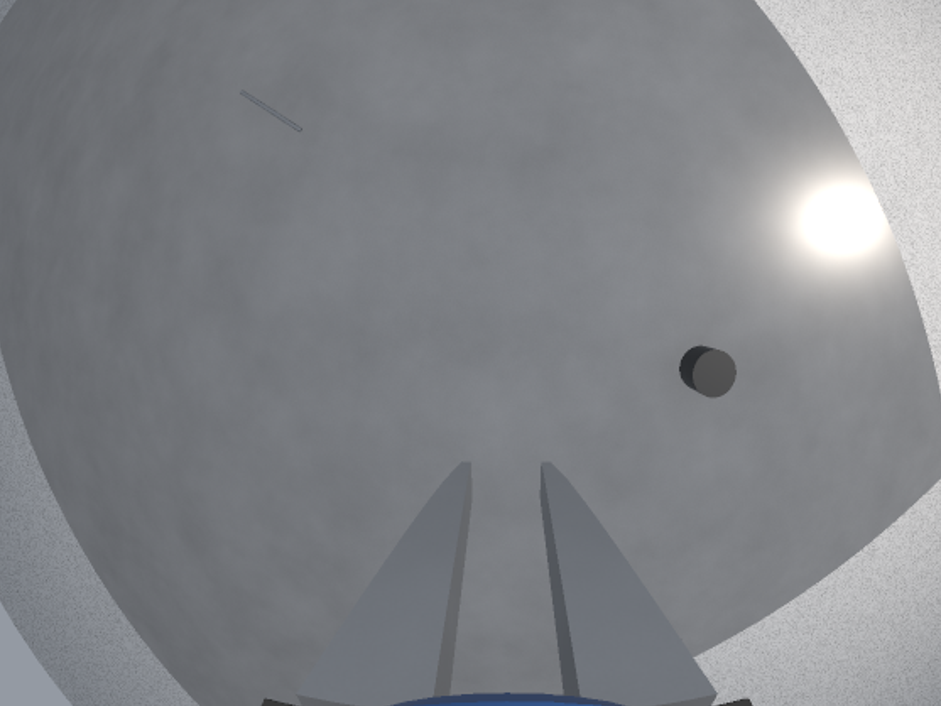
Question: Please give the horizontal and the vertical move that line up the jaws with the cylinder.
Answer: The move is 0.10 m to the right and 0.02 m up.

Question: Please give the horizontal and the vertical move that line up the jaws with the driver bit.
Answer: The move is 0.14 m to the left and 0.17 m up.

Question: Please give the horizontal and the vertical move that line up the jaws with the spot at pixel (803, 384).
Answer: The move is 0.17 m to the right and 0.01 m up.

Question: Please give the horizontal and the vertical move that line up the jaws with the spot at pixel (335, 298).
Answer: The move is 0.09 m to the left and 0.05 m up.

